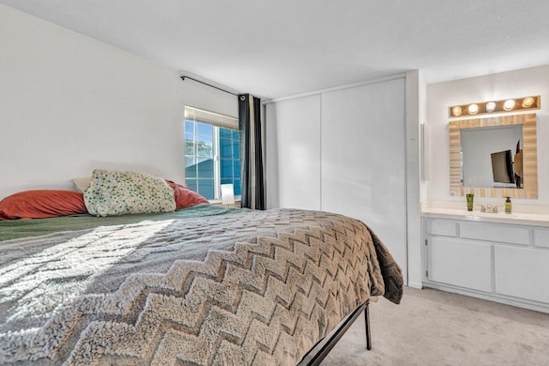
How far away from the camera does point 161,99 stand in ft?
9.29

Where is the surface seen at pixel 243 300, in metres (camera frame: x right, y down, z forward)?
(-0.09, 0.34, 0.79)

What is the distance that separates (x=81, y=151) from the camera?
2203 mm

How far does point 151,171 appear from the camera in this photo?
272 centimetres

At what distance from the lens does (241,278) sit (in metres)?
0.83

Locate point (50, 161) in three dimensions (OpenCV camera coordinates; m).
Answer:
(-1.69, -0.16, 2.03)

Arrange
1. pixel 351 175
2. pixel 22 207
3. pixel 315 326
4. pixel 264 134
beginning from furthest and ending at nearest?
pixel 264 134 → pixel 351 175 → pixel 22 207 → pixel 315 326

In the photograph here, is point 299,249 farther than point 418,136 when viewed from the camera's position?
No

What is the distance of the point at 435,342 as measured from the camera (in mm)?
2006

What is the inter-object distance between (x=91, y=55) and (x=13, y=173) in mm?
1120

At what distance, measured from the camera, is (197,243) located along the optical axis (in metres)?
0.95

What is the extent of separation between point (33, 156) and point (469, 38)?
138 inches

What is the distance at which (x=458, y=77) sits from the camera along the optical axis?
3.22 meters

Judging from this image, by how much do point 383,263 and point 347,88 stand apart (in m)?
2.43

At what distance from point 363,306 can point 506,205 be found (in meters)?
2.33

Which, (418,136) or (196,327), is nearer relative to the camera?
(196,327)

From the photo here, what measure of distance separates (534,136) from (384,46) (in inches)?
75.8

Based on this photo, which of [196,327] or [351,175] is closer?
[196,327]

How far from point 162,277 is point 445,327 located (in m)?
2.42

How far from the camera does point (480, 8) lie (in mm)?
1903

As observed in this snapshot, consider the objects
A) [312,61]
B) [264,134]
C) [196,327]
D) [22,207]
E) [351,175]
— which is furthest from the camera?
[264,134]

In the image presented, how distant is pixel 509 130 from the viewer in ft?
9.98

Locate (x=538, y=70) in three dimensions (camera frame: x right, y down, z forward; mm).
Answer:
(2702, -1151, 2883)
